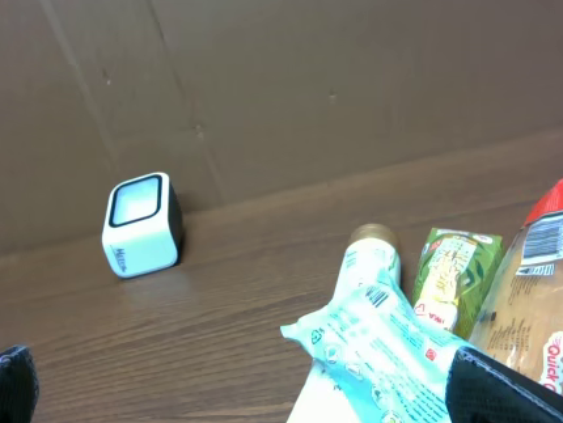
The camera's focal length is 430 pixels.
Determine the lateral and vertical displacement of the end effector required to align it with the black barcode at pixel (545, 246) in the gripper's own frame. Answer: 21.0cm right, 7.0cm down
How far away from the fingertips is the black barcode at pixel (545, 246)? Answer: 28.9cm
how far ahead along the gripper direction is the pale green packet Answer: 11.3cm
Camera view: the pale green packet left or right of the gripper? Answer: right
